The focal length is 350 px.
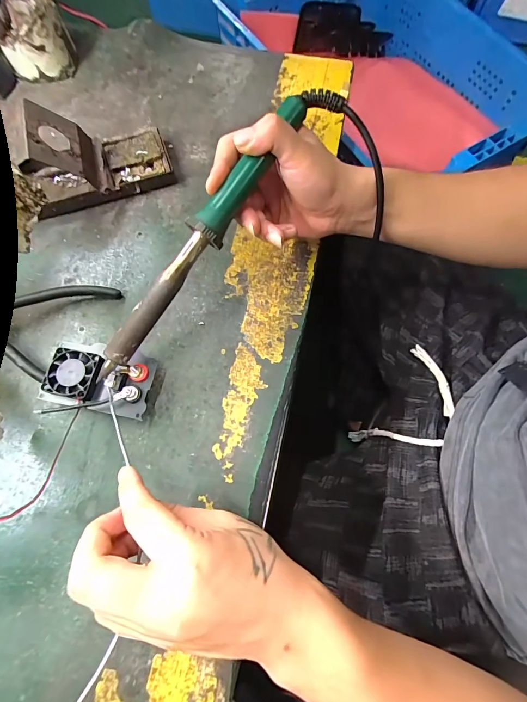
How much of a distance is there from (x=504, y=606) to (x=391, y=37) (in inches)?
41.25

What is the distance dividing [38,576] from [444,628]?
14.16 inches

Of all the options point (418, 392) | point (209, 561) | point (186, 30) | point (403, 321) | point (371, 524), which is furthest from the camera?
point (186, 30)

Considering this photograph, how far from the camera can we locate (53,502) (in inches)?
11.57

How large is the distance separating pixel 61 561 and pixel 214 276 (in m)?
0.278

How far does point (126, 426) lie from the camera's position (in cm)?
31.1

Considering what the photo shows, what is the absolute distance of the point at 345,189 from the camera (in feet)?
0.945

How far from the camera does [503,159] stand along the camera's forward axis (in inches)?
22.43

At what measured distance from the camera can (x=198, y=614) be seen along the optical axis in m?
0.180

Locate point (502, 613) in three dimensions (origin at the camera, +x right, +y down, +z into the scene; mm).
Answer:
(219, 240, 324)

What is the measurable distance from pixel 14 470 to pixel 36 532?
0.055m

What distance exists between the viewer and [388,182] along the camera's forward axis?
0.304 m

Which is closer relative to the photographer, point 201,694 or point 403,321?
point 201,694

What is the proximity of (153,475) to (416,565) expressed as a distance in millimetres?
279

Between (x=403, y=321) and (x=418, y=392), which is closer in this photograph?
(x=418, y=392)

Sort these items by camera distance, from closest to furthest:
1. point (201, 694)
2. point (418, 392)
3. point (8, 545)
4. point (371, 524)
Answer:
1. point (201, 694)
2. point (8, 545)
3. point (371, 524)
4. point (418, 392)

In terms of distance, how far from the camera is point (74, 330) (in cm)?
34.0

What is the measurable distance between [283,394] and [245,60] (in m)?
0.445

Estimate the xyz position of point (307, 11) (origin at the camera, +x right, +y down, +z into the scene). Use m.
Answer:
(0.098, -0.753, 0.784)

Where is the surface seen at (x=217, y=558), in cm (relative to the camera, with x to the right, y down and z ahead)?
(-2.5, 11.1, 19.0)

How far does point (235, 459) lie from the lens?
0.303 metres

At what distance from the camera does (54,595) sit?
0.269 m

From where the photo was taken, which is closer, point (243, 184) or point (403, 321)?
point (243, 184)
